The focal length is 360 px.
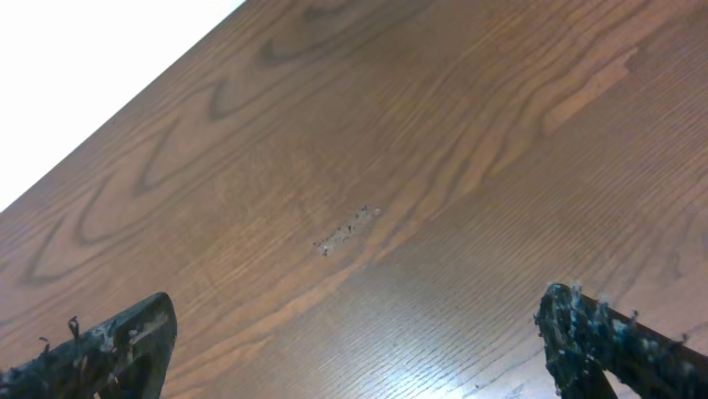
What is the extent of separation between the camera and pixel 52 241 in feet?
1.55

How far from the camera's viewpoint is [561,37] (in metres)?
0.38

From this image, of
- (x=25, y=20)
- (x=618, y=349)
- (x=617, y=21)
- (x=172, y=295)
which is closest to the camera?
(x=618, y=349)

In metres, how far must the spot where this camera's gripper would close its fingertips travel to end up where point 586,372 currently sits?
0.06

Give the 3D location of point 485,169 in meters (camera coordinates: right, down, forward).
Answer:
(0.142, -0.031, 0.379)

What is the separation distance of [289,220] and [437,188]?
17.0cm

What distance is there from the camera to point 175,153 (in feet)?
1.47

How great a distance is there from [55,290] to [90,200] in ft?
0.41

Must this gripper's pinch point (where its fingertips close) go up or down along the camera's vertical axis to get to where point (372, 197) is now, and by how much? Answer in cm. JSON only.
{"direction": "up", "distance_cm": 3.5}

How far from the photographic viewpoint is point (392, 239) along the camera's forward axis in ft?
1.28

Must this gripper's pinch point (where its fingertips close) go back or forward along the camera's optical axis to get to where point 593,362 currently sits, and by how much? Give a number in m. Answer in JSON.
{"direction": "back", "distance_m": 0.019}

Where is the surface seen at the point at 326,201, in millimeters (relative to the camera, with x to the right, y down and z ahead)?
(-27, 4, 408)

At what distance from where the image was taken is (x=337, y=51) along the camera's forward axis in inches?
16.56

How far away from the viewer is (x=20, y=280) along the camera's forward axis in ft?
1.56

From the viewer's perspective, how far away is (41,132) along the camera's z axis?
0.43 meters

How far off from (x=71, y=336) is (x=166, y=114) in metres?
0.31

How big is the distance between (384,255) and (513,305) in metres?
0.14

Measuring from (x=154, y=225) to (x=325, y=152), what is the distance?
9.28 inches

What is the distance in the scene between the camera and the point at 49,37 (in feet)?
1.12

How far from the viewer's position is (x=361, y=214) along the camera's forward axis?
1.309 ft

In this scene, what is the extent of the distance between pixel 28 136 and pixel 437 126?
476mm

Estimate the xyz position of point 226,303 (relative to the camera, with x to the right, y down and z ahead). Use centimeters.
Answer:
(-14.6, 12.3, 42.0)

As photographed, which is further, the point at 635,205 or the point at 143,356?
the point at 635,205

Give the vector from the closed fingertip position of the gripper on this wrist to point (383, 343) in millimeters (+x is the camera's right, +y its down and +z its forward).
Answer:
(35, 120, 288)

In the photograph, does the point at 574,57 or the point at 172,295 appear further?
the point at 172,295

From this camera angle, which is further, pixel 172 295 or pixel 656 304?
pixel 172 295

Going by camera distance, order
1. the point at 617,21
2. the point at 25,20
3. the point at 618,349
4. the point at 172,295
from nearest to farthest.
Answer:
the point at 618,349, the point at 25,20, the point at 617,21, the point at 172,295
